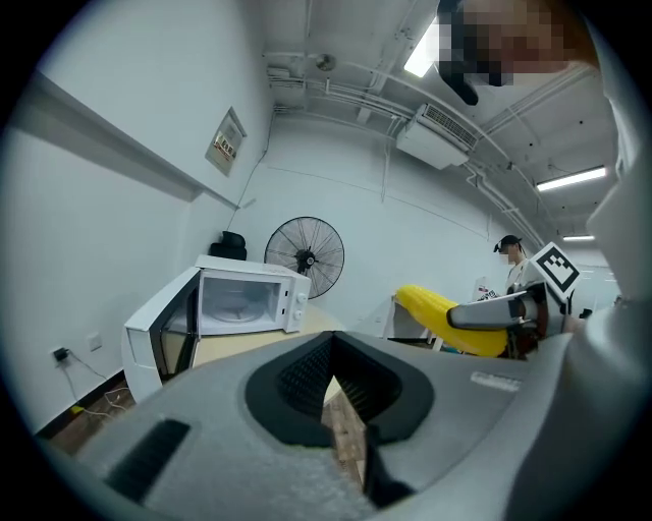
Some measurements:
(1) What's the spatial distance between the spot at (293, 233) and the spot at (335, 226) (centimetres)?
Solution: roughly 76.2 centimetres
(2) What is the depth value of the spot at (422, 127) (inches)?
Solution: roughly 53.3 inches
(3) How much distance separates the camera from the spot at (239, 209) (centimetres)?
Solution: roughly 173.7 centimetres
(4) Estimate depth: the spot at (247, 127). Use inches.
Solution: roughly 48.8 inches
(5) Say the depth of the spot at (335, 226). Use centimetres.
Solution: roughly 193.2 centimetres
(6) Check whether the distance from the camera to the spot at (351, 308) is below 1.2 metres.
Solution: no
